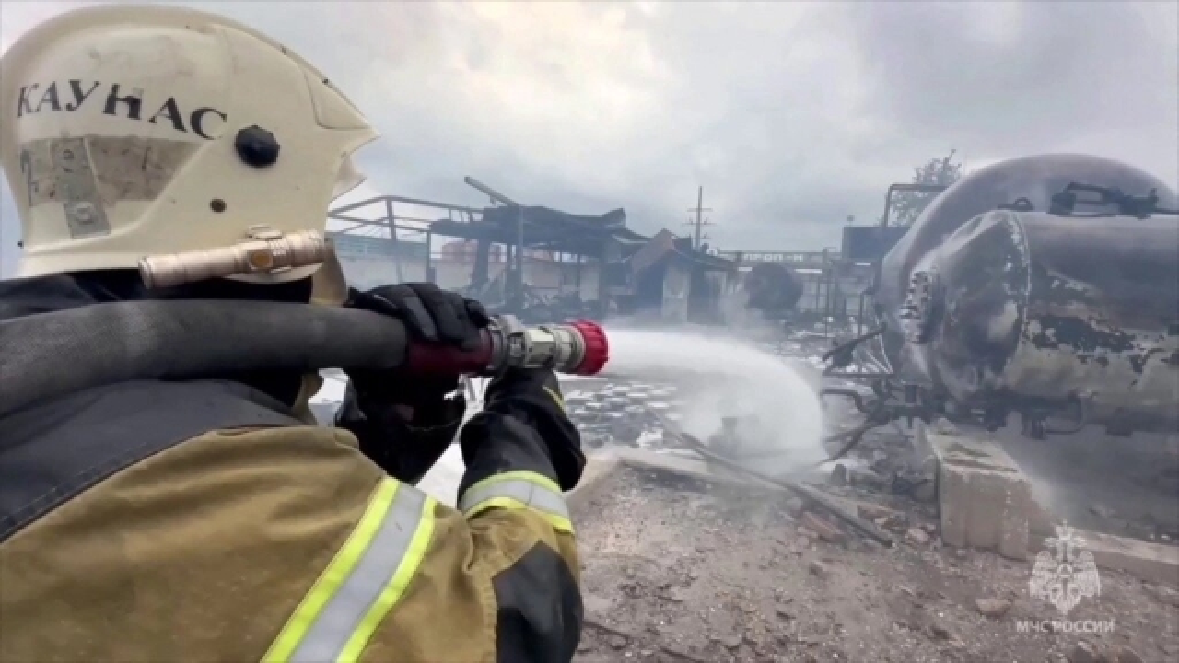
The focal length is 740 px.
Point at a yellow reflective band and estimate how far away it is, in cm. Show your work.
Position in the image: (518, 498)
Endpoints: (466, 490), (564, 503)
Size in the image = sqrt((564 - 466)^2 + (503 - 490)^2) = 99 px
True size: about 14.4 cm
Depth = focal length * true size / size in the image = 740 * 14.4 / 99 = 107.6 cm
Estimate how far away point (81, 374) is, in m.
0.83
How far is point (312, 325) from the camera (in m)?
1.05
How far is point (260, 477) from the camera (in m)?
0.82
